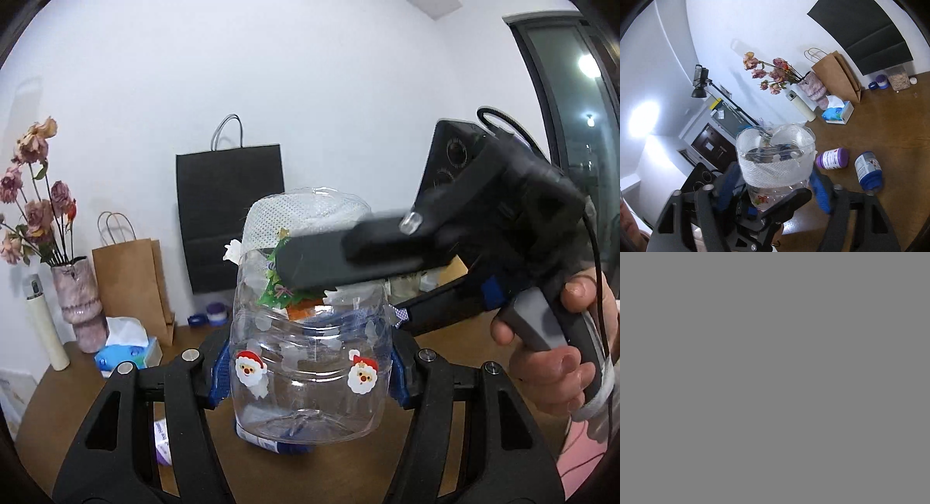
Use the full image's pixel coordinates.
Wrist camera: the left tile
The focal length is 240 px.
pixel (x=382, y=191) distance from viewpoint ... 0.862 meters
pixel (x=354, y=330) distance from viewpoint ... 0.075 meters
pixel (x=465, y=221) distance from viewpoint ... 0.060 meters
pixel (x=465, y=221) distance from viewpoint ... 0.060 meters
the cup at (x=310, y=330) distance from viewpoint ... 0.072 meters
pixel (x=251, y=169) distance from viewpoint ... 0.514 meters
